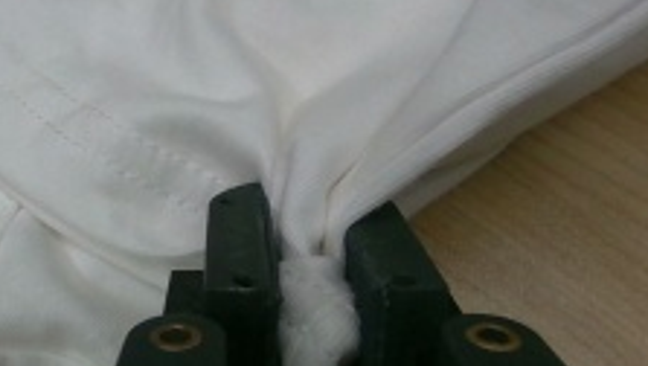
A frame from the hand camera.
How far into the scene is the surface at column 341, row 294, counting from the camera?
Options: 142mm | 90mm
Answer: 90mm
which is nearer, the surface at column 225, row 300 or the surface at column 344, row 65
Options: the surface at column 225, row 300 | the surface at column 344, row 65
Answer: the surface at column 225, row 300
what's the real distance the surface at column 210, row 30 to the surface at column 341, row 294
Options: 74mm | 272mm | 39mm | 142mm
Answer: 74mm
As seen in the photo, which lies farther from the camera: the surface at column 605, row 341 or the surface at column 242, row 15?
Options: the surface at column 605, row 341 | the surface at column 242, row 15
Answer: the surface at column 242, row 15
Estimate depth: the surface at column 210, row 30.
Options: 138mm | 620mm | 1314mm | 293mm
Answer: 138mm
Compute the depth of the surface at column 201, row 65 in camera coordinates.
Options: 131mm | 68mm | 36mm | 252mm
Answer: 131mm
